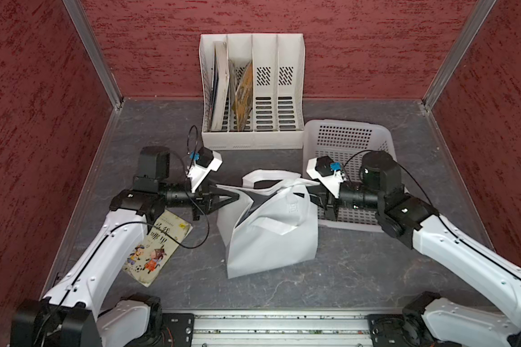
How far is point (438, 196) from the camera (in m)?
0.99
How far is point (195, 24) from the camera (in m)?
1.02
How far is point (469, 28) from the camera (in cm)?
100.3
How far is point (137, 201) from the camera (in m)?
0.59
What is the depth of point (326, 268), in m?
0.85
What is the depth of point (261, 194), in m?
0.70
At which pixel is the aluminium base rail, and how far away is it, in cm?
(245, 334), 76.6 cm
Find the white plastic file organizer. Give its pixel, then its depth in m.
(252, 85), 1.038 m
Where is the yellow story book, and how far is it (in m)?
(241, 78), 0.970 m
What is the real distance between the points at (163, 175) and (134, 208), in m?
0.10
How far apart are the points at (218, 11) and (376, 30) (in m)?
0.50
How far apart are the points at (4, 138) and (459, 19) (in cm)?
127.0
